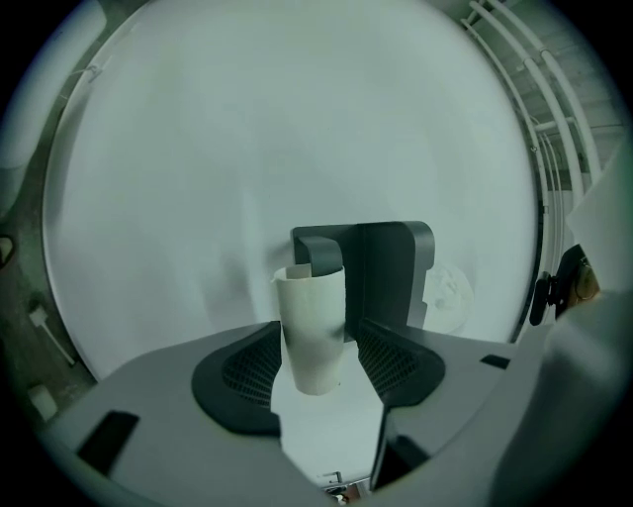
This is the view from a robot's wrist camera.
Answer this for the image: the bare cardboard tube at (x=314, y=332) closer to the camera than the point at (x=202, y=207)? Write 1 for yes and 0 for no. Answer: 1
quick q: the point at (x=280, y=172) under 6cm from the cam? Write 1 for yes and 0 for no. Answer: 0
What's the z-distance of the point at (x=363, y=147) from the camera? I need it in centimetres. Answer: Approx. 15.7cm.
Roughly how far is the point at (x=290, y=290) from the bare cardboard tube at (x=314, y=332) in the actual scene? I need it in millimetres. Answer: Approx. 26mm.
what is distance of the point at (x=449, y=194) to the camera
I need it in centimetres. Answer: Approx. 20.0cm.
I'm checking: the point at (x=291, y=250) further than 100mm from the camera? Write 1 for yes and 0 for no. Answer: 1
